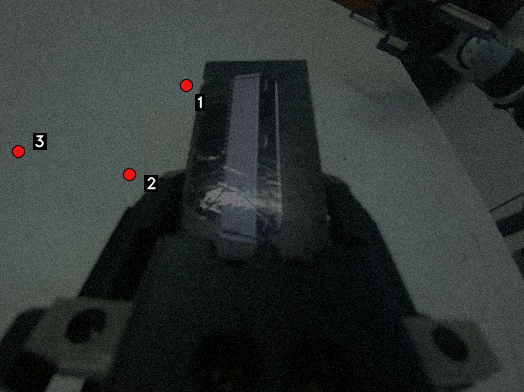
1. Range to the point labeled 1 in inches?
7.2 inches
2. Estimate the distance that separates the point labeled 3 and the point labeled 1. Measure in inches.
4.5 inches
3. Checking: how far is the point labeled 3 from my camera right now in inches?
4.3 inches
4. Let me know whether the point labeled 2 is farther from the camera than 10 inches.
no
